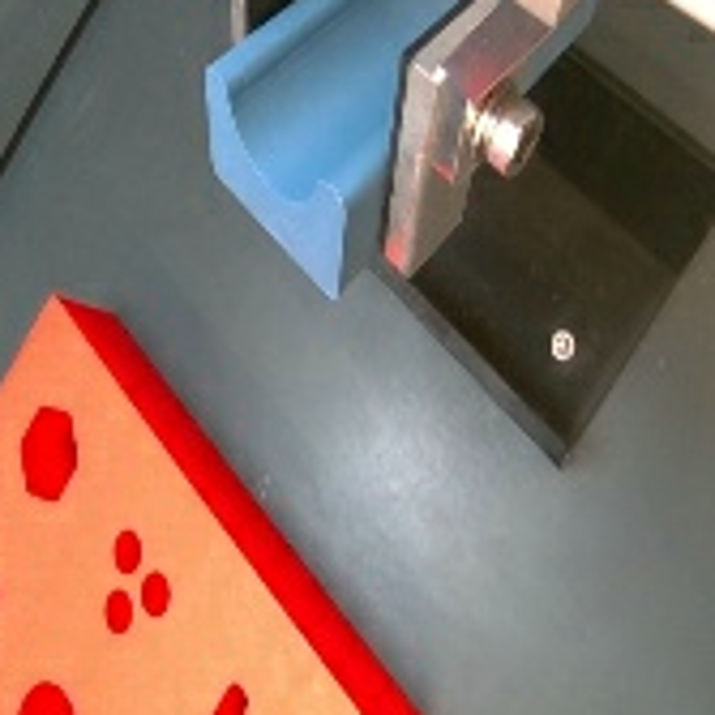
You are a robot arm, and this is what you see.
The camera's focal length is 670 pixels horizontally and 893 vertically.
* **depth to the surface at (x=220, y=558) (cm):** 29
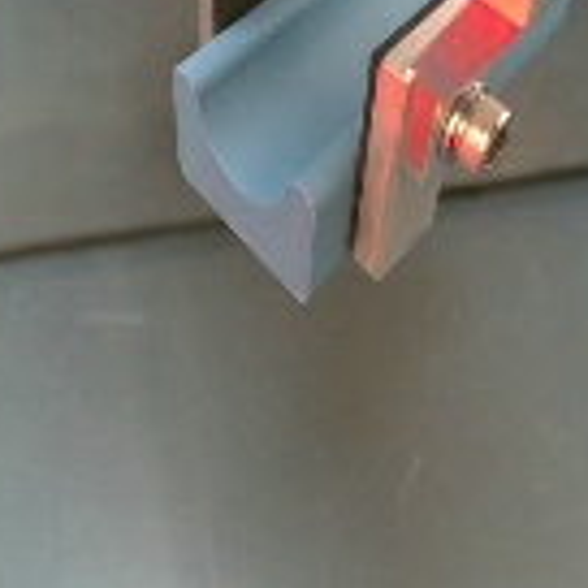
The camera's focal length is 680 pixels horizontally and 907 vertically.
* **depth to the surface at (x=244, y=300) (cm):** 27
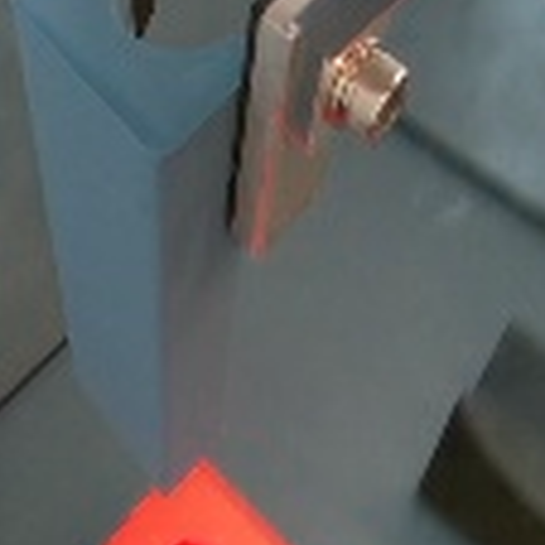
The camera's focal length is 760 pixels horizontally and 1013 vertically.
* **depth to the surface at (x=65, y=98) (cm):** 13
